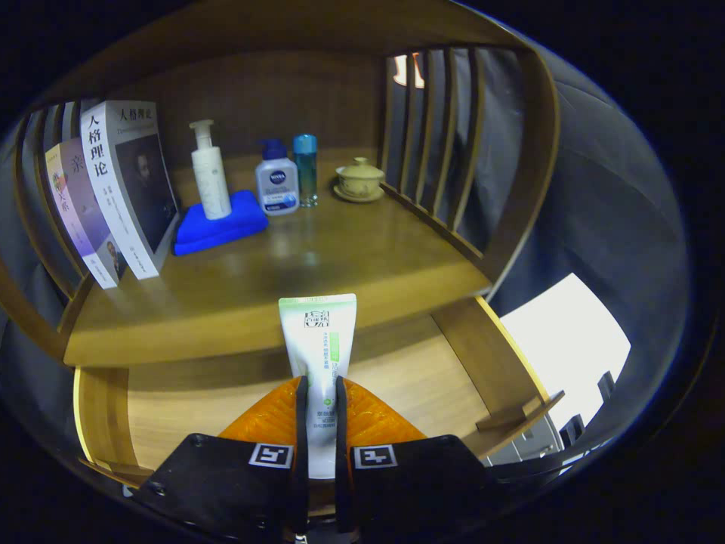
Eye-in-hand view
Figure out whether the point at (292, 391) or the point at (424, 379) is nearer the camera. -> The point at (292, 391)
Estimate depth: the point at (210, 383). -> Approx. 23.6 cm
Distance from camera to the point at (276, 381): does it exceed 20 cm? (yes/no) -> Yes
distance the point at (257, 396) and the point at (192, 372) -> Approx. 10.1 cm
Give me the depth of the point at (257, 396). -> Approx. 23.7 cm
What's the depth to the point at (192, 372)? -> Approx. 24.1 cm
